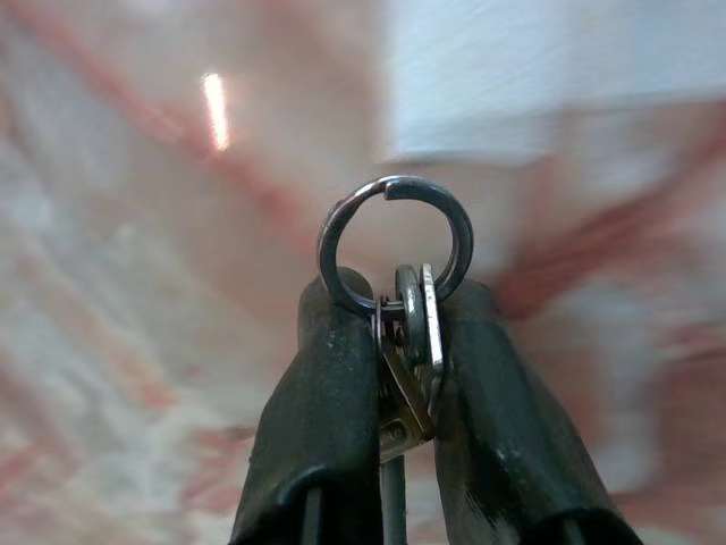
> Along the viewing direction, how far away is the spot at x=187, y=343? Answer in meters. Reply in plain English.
From the lens, the spot at x=187, y=343 is about 0.170m away.
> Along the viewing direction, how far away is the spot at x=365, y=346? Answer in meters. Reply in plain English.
From the lens, the spot at x=365, y=346 is about 0.075m away.
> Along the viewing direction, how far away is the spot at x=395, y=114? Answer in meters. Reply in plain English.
From the lens, the spot at x=395, y=114 is about 0.103m away.
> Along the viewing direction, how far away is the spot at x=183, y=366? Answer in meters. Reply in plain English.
From the lens, the spot at x=183, y=366 is about 0.178m away.
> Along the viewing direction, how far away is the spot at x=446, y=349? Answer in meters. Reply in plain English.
From the lens, the spot at x=446, y=349 is about 0.075m away.
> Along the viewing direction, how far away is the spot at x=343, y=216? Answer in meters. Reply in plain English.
From the lens, the spot at x=343, y=216 is about 0.083m away.
